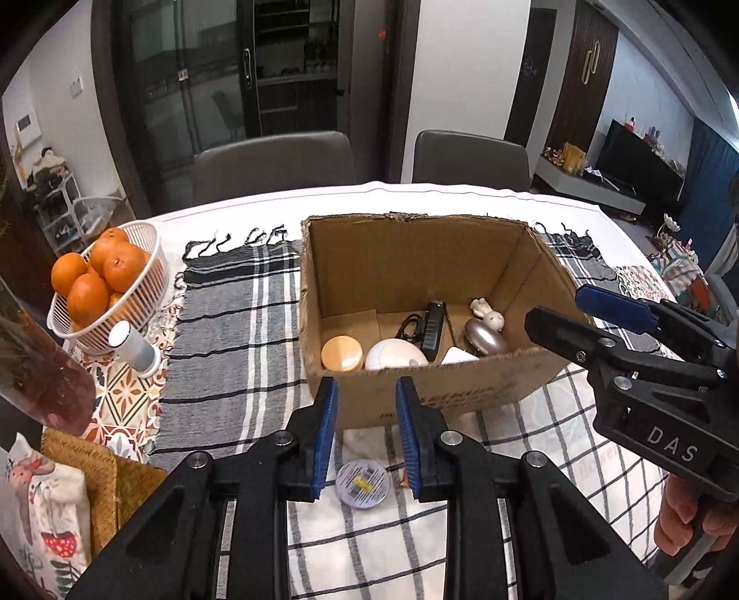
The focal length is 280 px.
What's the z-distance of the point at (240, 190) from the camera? Roughly 547 mm from the viewpoint.
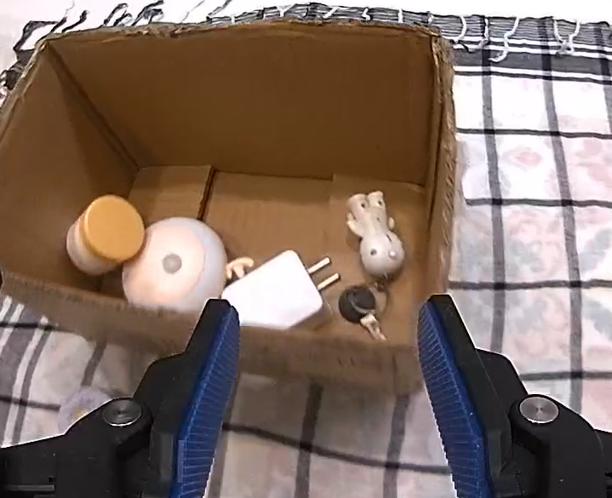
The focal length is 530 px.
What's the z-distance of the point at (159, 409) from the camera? Roughly 86 mm from the viewpoint.
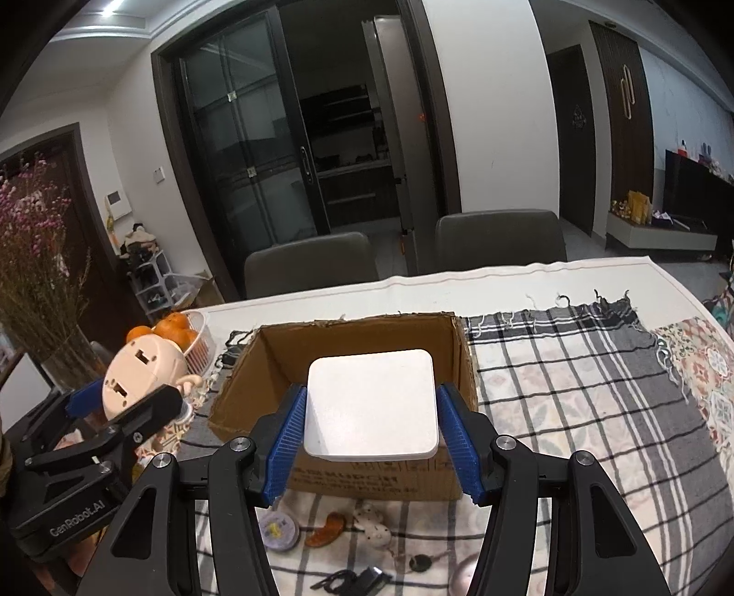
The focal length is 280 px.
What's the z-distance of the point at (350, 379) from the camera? Roughly 110 mm from the viewpoint.
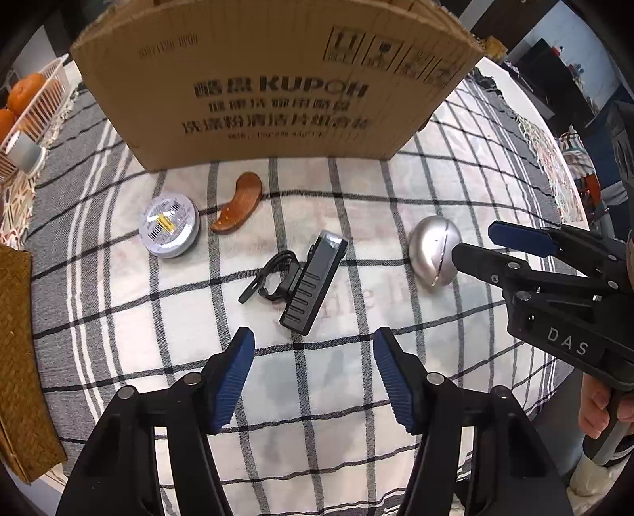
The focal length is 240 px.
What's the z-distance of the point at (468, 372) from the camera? Roughly 195 mm from the viewpoint.
